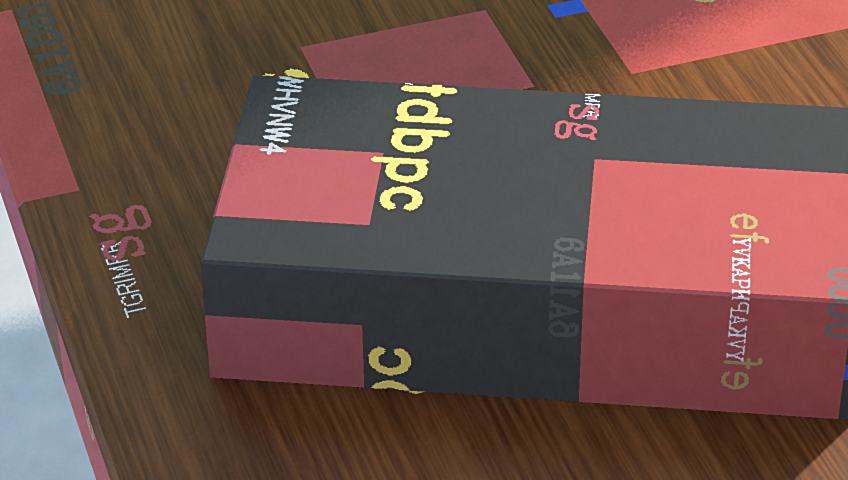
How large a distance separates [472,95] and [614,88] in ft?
0.291

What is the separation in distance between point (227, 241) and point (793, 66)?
0.225 m

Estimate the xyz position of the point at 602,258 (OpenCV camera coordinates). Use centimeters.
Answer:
(4.8, 0.5, 65.2)

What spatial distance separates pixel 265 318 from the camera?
66.3cm

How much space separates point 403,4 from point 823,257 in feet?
0.726

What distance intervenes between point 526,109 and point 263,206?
0.085m

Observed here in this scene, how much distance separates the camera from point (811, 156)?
0.686 m

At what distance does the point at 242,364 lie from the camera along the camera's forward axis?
2.215ft

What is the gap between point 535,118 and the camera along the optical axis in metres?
0.701

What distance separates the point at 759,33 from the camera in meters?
0.807

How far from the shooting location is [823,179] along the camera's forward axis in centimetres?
67.7

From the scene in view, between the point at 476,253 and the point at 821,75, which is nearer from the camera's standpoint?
the point at 476,253

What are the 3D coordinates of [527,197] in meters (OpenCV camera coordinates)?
(0.028, -0.012, 0.673)

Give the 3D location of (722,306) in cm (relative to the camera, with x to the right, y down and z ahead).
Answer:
(7.8, 1.7, 64.3)

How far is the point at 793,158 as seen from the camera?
0.685m

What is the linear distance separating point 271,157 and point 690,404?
0.444 ft

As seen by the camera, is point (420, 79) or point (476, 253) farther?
point (420, 79)

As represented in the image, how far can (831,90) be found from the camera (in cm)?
78.2

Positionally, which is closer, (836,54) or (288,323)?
(288,323)

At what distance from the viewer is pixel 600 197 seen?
26.47 inches

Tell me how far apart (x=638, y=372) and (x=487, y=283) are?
0.164 feet
